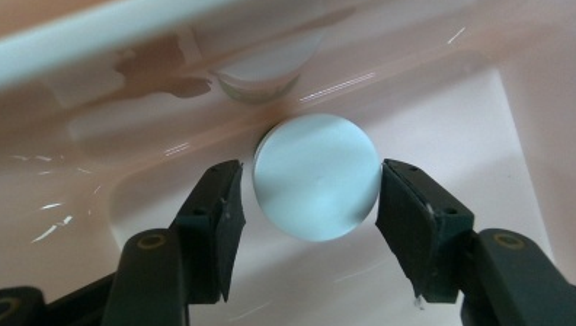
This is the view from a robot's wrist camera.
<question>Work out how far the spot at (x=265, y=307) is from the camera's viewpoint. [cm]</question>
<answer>15.7 centimeters.</answer>
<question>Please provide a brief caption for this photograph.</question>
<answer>Gripper poised around a pale lid-like object</answer>
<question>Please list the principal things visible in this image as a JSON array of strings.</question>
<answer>["pale round cap-like object", "two black gripper fingers", "glossy light-coloured container"]</answer>
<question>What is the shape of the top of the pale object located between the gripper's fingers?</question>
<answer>The top of the object is round.</answer>
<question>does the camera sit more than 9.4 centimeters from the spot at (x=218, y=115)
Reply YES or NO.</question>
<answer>YES.</answer>
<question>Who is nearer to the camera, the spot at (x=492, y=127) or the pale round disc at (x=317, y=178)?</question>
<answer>The pale round disc at (x=317, y=178).</answer>
